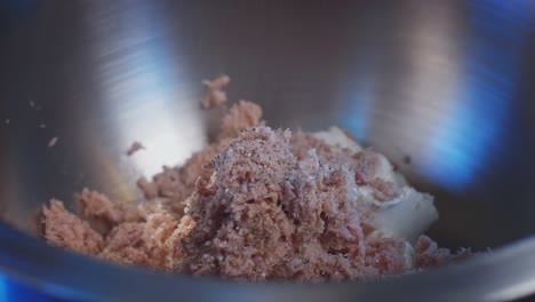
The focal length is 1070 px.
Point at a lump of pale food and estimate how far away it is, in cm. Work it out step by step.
Location: (262, 212)
Opposite edges: (42, 215), (433, 208)
Apparent size = sqrt((433 - 42)^2 + (215 - 208)^2) = 391 px
Real size: about 12.0 cm
Depth = focal length * real size / apparent size = 1070 * 12.0 / 391 = 32.8 cm
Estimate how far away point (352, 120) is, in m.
0.401
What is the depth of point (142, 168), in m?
0.390
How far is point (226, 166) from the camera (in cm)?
32.1
